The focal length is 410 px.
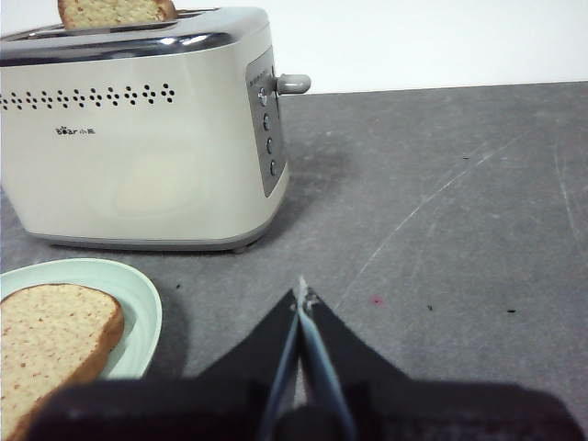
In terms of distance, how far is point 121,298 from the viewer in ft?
1.033

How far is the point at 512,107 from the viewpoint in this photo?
603 millimetres

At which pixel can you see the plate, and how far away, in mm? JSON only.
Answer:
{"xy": [138, 308], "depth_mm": 305}

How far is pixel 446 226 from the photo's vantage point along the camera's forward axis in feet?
1.216

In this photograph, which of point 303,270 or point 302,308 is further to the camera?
point 303,270

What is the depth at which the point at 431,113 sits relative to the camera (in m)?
0.614

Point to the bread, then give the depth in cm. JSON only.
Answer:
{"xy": [51, 334], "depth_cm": 27.5}

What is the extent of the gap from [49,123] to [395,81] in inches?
22.43

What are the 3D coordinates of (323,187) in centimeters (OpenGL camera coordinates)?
(2.5, 3.5, -45.5)

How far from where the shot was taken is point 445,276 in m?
0.316

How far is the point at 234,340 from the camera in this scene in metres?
0.284

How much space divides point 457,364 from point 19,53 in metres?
0.356

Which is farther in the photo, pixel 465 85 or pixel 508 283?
pixel 465 85

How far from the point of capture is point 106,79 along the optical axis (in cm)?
28.2

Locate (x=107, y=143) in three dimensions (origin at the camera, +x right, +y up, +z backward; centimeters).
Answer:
(-14.4, 5.6, -30.9)

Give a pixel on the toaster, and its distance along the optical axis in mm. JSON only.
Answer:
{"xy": [138, 138], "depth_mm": 303}

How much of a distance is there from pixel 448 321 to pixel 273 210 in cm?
17.4

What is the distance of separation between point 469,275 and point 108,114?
289mm

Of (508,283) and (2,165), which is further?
(2,165)

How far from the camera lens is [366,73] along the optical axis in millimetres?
726
